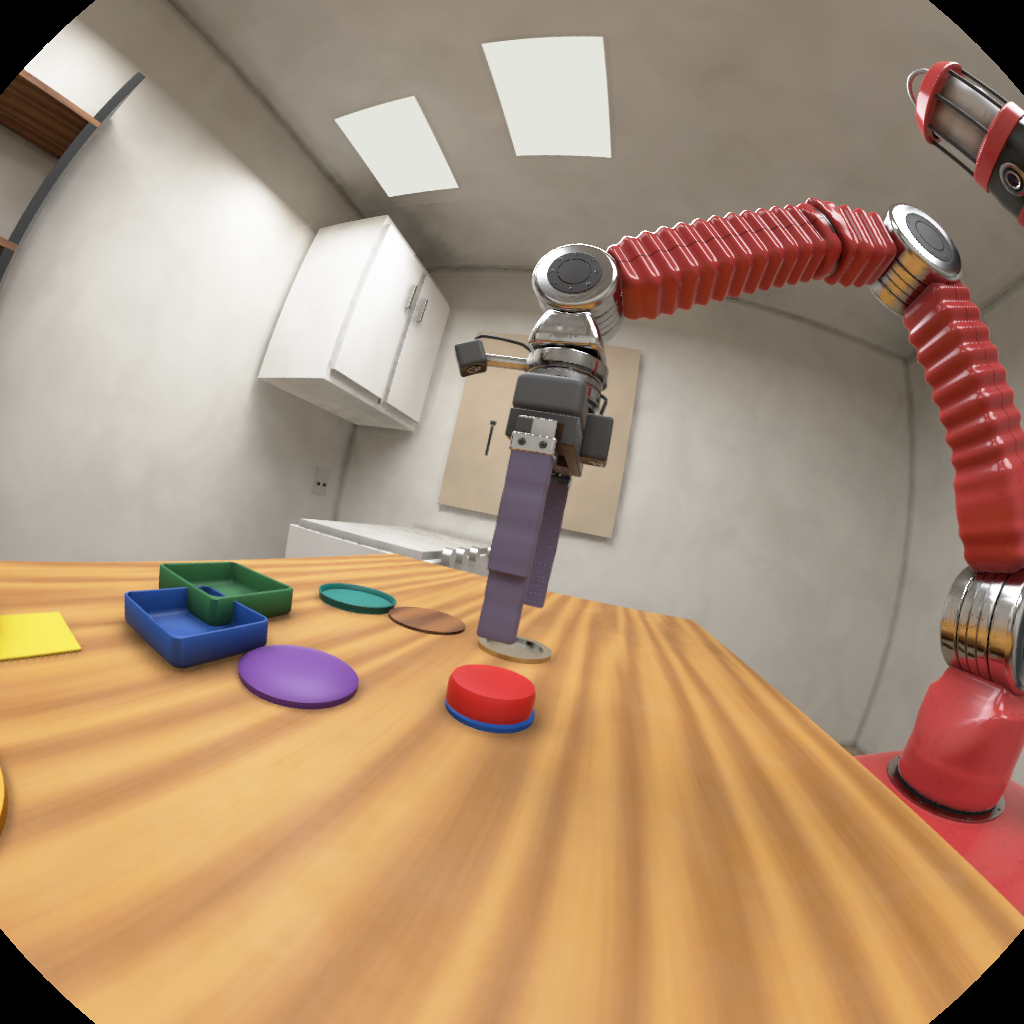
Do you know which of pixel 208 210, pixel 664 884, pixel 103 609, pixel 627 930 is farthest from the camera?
pixel 208 210

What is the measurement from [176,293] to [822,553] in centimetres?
343.9

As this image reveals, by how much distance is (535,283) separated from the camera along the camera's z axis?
0.29 m

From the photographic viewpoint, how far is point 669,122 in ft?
3.11

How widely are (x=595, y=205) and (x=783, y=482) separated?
1.83 metres

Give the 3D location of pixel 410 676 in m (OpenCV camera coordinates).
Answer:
(-0.086, 0.140, 0.312)

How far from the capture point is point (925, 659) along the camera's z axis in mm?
1258

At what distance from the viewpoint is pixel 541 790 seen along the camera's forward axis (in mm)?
187

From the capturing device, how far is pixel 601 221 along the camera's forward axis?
1707 mm

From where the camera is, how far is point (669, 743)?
10.18 inches

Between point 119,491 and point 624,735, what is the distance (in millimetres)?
1761

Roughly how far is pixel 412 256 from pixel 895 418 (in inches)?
124.88

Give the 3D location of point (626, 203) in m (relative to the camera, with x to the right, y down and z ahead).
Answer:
(0.575, -1.549, 1.520)

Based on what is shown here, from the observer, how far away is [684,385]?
2.06 metres

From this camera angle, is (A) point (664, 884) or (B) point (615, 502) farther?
(B) point (615, 502)

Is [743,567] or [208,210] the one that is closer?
[208,210]

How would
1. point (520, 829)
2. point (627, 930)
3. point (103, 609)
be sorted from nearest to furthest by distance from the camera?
point (627, 930), point (520, 829), point (103, 609)

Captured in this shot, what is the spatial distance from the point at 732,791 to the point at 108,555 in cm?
186.6

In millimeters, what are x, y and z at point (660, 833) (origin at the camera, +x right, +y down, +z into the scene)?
(78, 169, 151)

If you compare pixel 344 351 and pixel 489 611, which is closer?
pixel 489 611

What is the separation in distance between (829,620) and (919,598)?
66.5 centimetres

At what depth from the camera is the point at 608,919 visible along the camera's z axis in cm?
9.3

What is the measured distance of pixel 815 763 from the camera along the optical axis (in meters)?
0.21
